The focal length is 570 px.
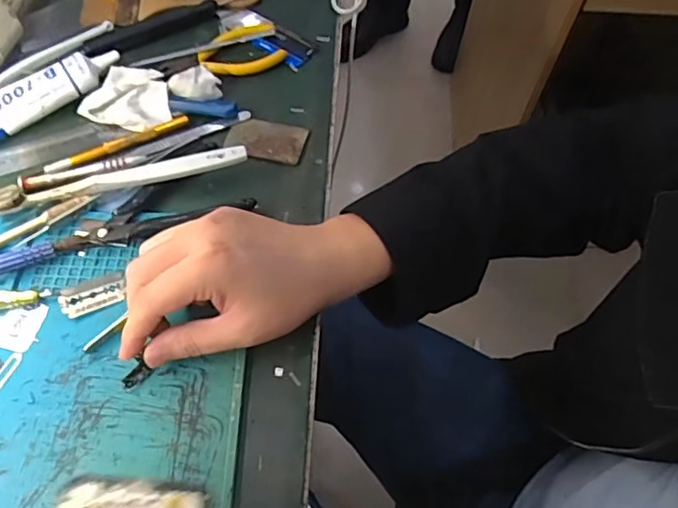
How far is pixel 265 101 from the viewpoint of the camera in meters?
0.465

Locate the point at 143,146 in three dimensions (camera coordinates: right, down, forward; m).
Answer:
(-0.151, -0.083, 0.428)

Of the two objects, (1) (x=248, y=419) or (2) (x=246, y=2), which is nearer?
(1) (x=248, y=419)

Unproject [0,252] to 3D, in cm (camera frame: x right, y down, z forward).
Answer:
(-23.2, -0.1, 36.8)

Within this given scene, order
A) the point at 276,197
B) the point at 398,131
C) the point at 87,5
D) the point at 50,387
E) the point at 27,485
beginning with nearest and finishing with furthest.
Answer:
the point at 27,485, the point at 50,387, the point at 276,197, the point at 87,5, the point at 398,131

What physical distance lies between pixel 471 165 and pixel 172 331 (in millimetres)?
222

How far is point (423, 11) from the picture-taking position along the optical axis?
5.636ft

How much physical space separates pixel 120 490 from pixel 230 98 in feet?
1.029

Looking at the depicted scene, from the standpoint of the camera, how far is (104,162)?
1.359ft

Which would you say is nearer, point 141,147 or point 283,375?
point 283,375

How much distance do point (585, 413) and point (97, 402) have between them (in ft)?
1.122

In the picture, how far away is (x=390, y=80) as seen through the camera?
5.303 ft

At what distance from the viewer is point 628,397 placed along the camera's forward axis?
0.392 metres

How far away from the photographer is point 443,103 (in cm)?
171.6

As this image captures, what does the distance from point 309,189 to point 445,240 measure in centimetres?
10.2

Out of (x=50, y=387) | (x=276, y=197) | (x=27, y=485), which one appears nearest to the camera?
(x=27, y=485)

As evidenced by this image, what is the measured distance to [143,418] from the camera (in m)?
0.323

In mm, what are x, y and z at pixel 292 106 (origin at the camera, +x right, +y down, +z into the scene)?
(-39, -119, 461)

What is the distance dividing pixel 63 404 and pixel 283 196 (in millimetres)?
203

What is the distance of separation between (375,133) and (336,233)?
4.791 ft

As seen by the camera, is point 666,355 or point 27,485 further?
point 666,355

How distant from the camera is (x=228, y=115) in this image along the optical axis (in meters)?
0.447

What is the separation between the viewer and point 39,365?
0.334 m
